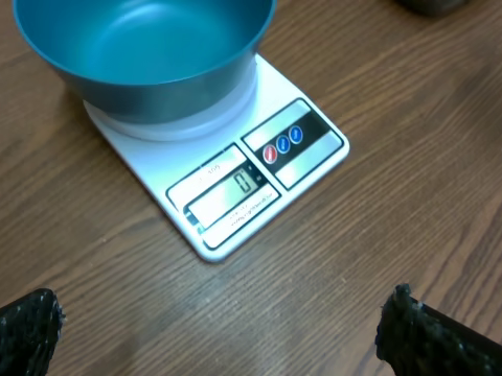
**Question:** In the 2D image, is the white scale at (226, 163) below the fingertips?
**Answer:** No.

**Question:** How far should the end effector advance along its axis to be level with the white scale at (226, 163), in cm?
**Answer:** The white scale at (226, 163) is 16.8 cm ahead.

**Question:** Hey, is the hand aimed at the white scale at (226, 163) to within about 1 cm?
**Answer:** no

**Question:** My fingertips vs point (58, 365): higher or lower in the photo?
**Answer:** The fingertips are higher in the photo.

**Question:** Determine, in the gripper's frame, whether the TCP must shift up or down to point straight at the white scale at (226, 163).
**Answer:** You'd move down.

